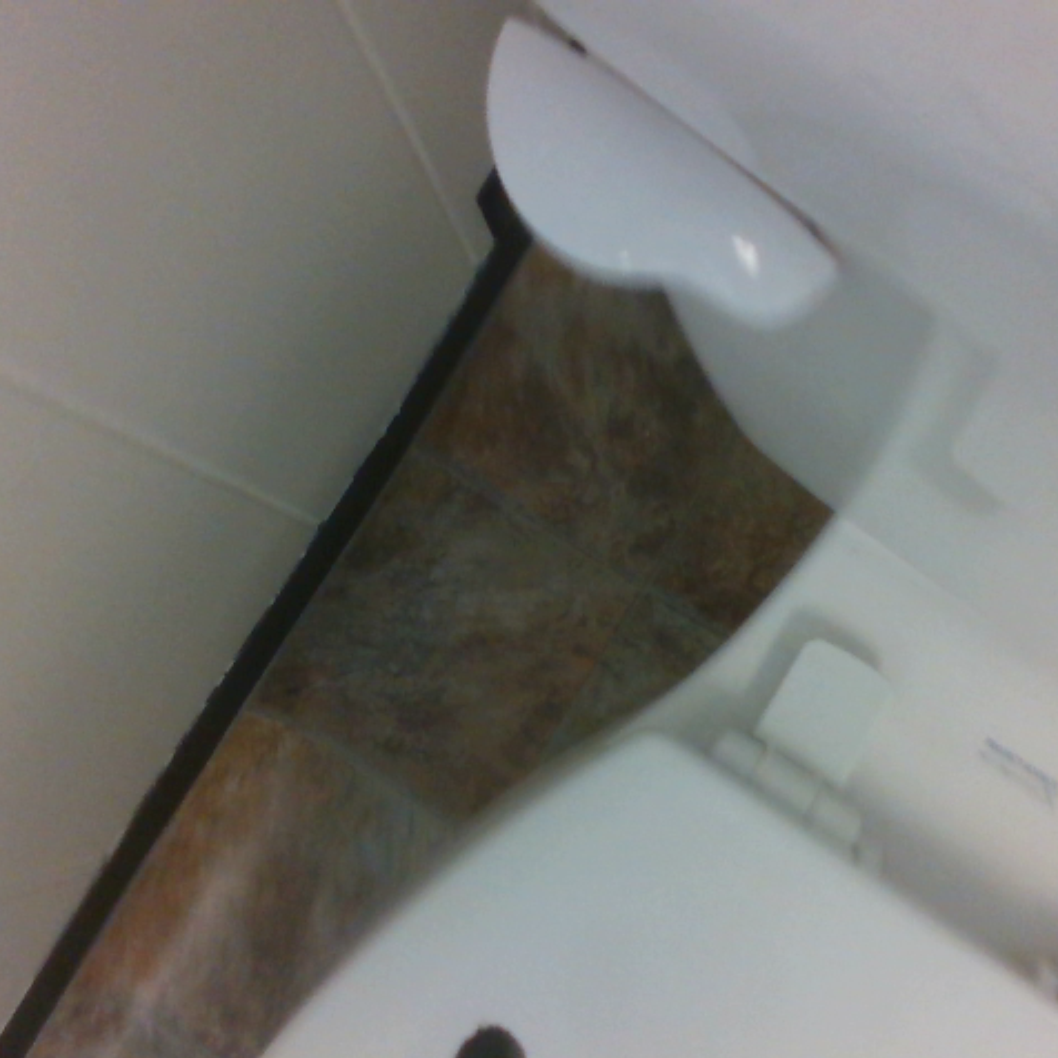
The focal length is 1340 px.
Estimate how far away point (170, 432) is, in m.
0.553
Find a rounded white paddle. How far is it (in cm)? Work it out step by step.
Position in the image: (645, 196)
Edges: (583, 272), (688, 129)
Apparent size = sqrt((688 - 583)^2 + (272 - 129)^2) = 177 px
Physical size: about 3.2 cm
Distance = focal length * physical size / apparent size = 1340 * 3.2 / 177 = 24.2 cm
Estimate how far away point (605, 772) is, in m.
0.448
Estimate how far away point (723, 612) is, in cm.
81.9
